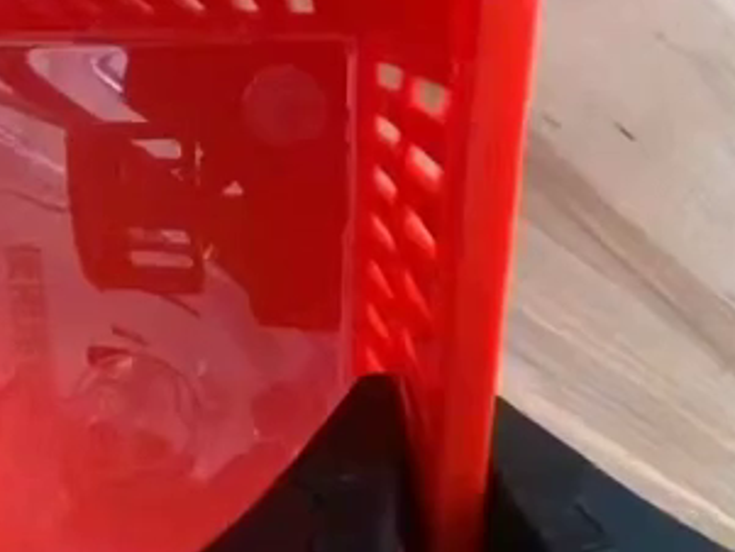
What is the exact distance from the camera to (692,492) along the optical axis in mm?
153

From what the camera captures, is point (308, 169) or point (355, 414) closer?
point (355, 414)

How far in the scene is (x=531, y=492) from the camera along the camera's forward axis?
7.1cm

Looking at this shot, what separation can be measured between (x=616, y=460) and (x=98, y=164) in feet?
0.353

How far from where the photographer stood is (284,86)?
128mm

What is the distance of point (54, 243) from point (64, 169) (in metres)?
0.013

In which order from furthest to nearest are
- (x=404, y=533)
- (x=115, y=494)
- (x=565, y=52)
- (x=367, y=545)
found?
(x=115, y=494)
(x=565, y=52)
(x=404, y=533)
(x=367, y=545)

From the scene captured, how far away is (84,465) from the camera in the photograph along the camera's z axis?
14.7 cm

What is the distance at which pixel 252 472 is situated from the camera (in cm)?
14.9

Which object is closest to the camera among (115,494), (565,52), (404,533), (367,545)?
(367,545)

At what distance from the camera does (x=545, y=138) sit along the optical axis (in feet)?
0.426

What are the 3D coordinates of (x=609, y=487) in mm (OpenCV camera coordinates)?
(22, 20, 74)

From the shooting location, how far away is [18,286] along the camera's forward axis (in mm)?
136

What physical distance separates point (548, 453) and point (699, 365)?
0.076 meters

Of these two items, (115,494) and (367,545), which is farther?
(115,494)

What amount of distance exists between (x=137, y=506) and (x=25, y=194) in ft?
0.205

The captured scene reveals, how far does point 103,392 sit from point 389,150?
0.229ft

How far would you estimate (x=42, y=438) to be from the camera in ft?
0.477

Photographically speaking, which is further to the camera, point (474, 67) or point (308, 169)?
point (308, 169)

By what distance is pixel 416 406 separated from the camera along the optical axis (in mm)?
93

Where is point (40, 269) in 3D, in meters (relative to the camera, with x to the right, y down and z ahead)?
(-0.057, -0.001, 0.136)

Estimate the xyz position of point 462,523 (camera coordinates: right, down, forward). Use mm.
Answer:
(9, 24, 78)

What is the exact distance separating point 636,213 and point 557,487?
7.5 cm
